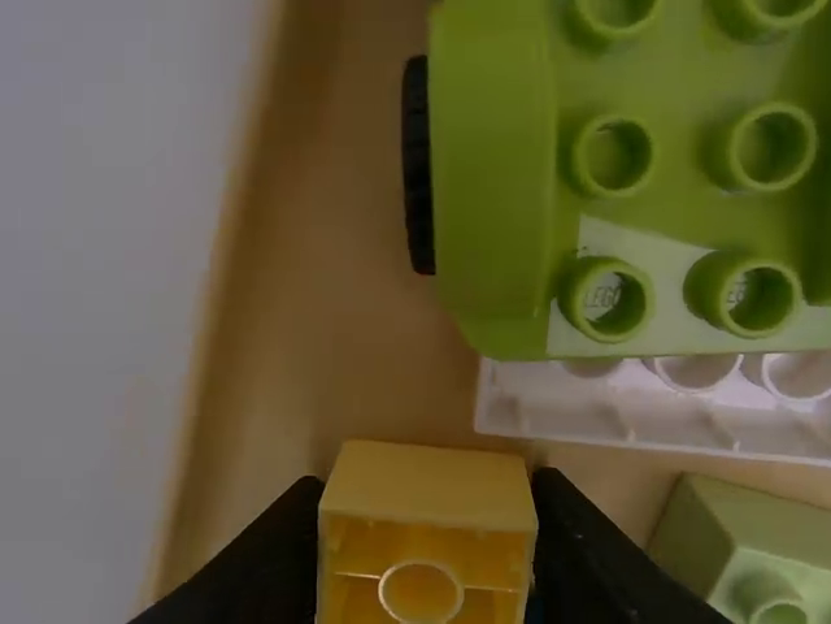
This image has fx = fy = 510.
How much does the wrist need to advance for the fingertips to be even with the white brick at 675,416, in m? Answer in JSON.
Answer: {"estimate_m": 0.005}
